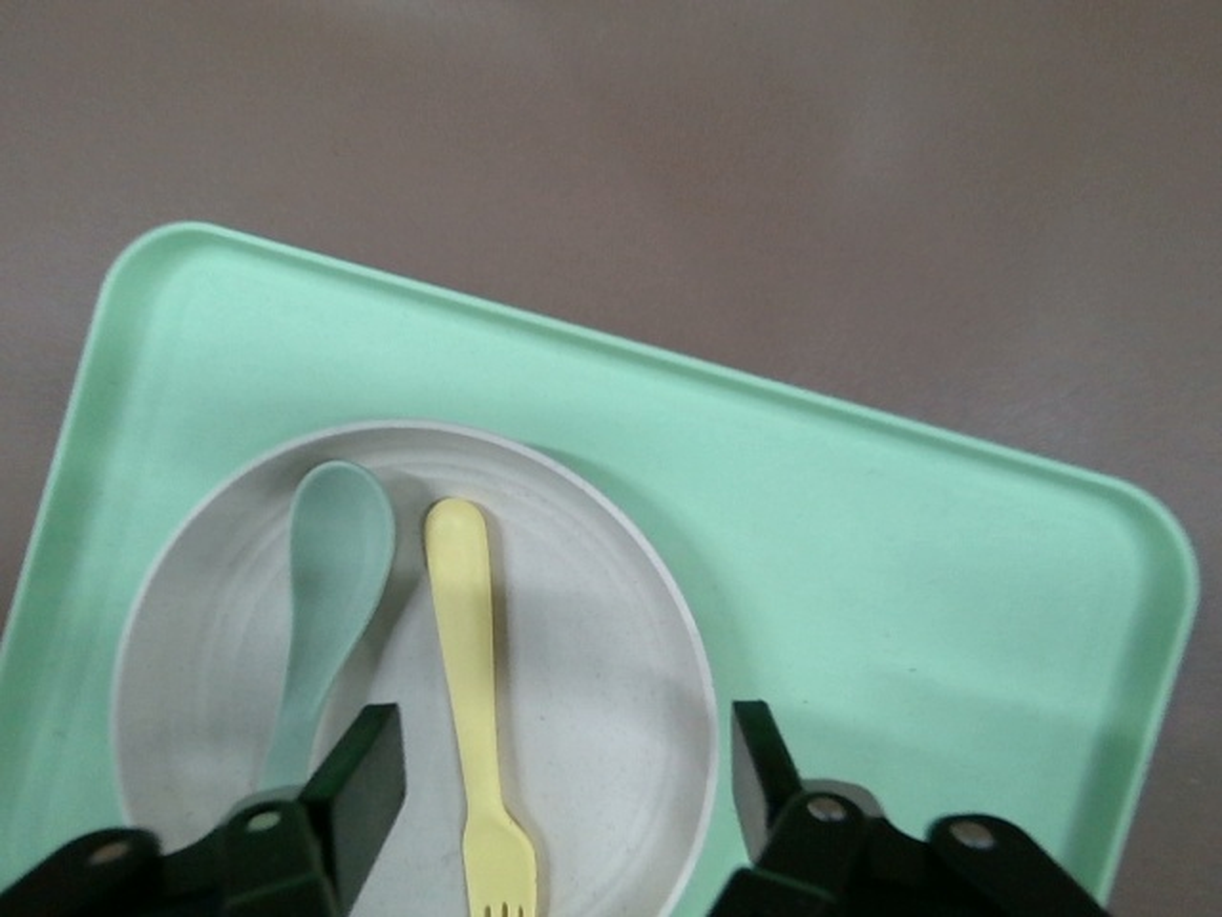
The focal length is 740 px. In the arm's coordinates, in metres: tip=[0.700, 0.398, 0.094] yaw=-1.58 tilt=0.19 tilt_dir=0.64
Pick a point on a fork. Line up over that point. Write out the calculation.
Fork: at (499, 851)
Going straight down, the gripper lands at: (611, 647)
Offset right in the picture ~ -0.037 m
Offset up in the picture ~ -0.068 m
Picture right, in the arm's axes = (cos(yaw), sin(yaw)) = (cos(-1.58), sin(-1.58)) = (-0.009, -1.000)
Picture up, in the arm's axes = (-sin(yaw), cos(yaw)) = (1.000, -0.009)
Move = offset right * picture right + offset up * picture up = -0.037 * (-0.009, -1.000) + (-0.068) * (1.000, -0.009) = (-0.068, 0.038) m
Goal = tip + move = (0.700, 0.398) + (-0.068, 0.038) = (0.632, 0.436) m
Length of the move = sqrt((-0.068)**2 + 0.038**2) = 0.078 m
Already lined up (within 0.02 m)? 0.078 >= 0.02, so no
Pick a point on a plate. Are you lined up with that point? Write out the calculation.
Plate: at (604, 686)
Going straight down, the gripper lands at: (611, 647)
Offset right in the picture ~ -0.002 m
Offset up in the picture ~ -0.014 m
Picture right, in the arm's axes = (cos(yaw), sin(yaw)) = (cos(-1.58), sin(-1.58)) = (-0.009, -1.000)
Picture up, in the arm's axes = (-sin(yaw), cos(yaw)) = (1.000, -0.009)
Move = offset right * picture right + offset up * picture up = -0.002 * (-0.009, -1.000) + (-0.014) * (1.000, -0.009) = (-0.014, 0.002) m
Goal = tip + move = (0.700, 0.398) + (-0.014, 0.002) = (0.686, 0.400) m
Length of the move = sqrt((-0.014)**2 + 0.002**2) = 0.014 m
Lined up (within 0.02 m)? 0.014 < 0.02, so yes
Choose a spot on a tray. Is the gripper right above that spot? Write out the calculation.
Tray: at (957, 612)
Going straight down, the gripper lands at: (611, 647)
Offset right in the picture ~ 0.114 m
Offset up in the picture ~ 0.011 m
Picture right, in the arm's axes = (cos(yaw), sin(yaw)) = (cos(-1.58), sin(-1.58)) = (-0.009, -1.000)
Picture up, in the arm's axes = (-sin(yaw), cos(yaw)) = (1.000, -0.009)
Move = offset right * picture right + offset up * picture up = 0.114 * (-0.009, -1.000) + 0.011 * (1.000, -0.009) = (0.010, -0.114) m
Goal = tip + move = (0.700, 0.398) + (0.010, -0.114) = (0.710, 0.284) m
Length of the move = sqrt(0.010**2 + (-0.114)**2) = 0.114 m
Lined up (within 0.02 m)? 0.114 >= 0.02, so no
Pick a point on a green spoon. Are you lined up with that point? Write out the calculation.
Green spoon: at (340, 526)
Going straight down, the gripper lands at: (611, 647)
Offset right in the picture ~ -0.084 m
Offset up in the picture ~ 0.042 m
Picture right, in the arm's axes = (cos(yaw), sin(yaw)) = (cos(-1.58), sin(-1.58)) = (-0.009, -1.000)
Picture up, in the arm's axes = (-sin(yaw), cos(yaw)) = (1.000, -0.009)
Move = offset right * picture right + offset up * picture up = -0.084 * (-0.009, -1.000) + 0.042 * (1.000, -0.009) = (0.043, 0.084) m
Goal = tip + move = (0.700, 0.398) + (0.043, 0.084) = (0.743, 0.482) m
Length of the move = sqrt(0.043**2 + 0.084**2) = 0.094 m
Lined up (within 0.02 m)? 0.094 >= 0.02, so no
